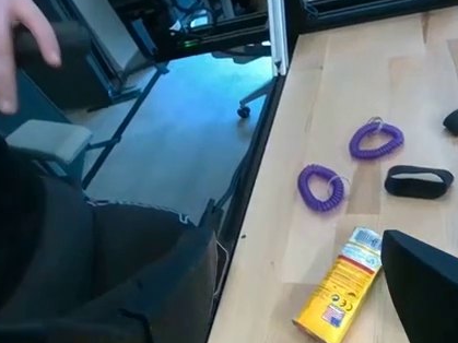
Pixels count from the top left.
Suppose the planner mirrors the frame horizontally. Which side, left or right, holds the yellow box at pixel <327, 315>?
Left
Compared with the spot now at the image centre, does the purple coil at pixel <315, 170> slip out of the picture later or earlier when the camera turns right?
Later
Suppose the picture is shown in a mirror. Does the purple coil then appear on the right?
No
